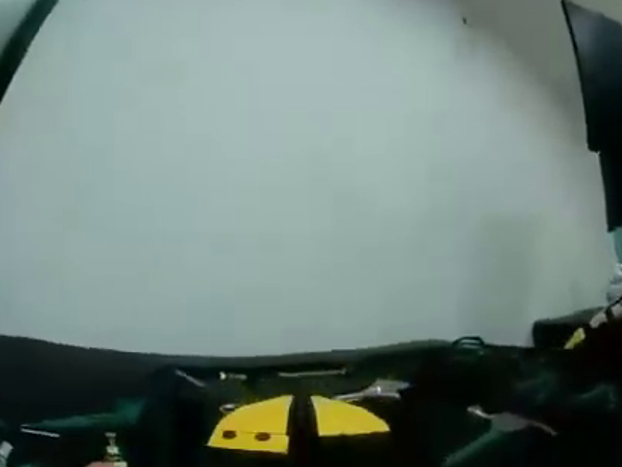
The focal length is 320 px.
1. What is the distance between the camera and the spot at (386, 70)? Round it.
91 cm
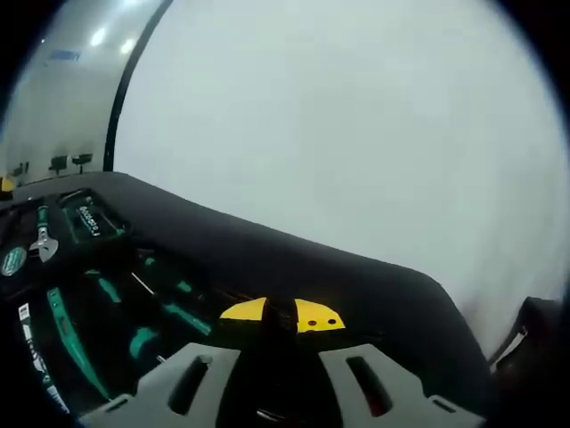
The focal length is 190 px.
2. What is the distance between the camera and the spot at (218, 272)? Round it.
17 cm
